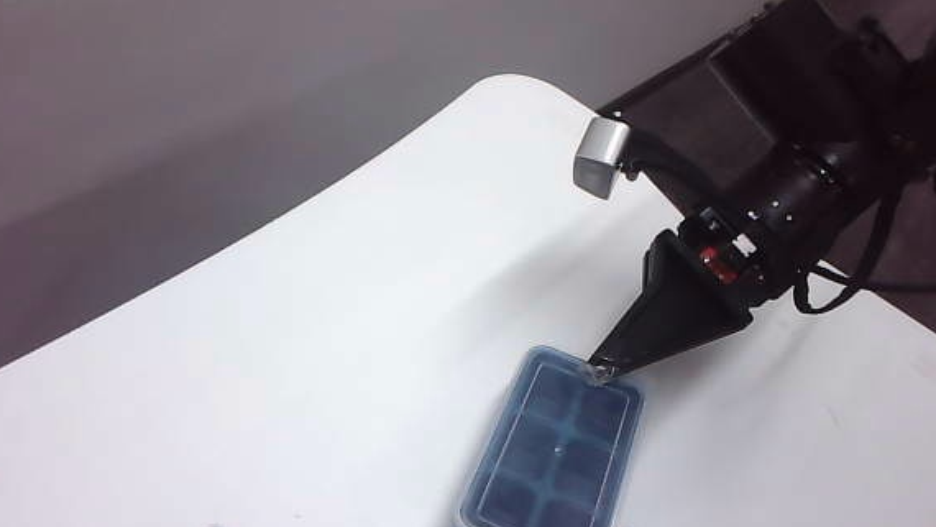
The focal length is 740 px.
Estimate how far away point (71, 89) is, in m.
0.644
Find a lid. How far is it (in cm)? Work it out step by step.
Position in the image: (554, 455)
Endpoints: (488, 438), (619, 495)
Size in the image = √((619 - 488)² + (495 - 438)²) = 143 px
True size ≈ 6.5 cm
Distance = focal length × true size / size in the image = 740 × 6.5 / 143 = 33.6 cm
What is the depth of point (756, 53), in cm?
36.2
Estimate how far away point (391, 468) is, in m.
0.360
